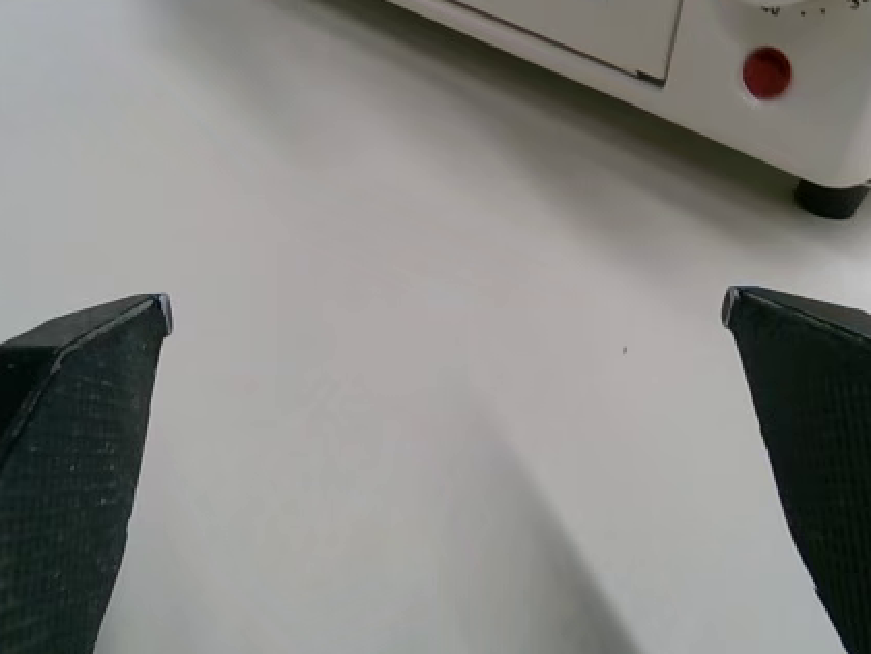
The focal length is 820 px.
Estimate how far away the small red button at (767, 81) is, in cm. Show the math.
Physical size ≈ 1.3 cm
Edge pixels: (767, 48), (767, 100)
Size in pixels = 100 - 48 = 52 px
Depth = focal length * physical size / size in pixels = 820 * 1.3 / 52 = 20.5 cm
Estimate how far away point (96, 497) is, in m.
0.079
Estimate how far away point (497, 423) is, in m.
0.167
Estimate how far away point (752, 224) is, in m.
0.230
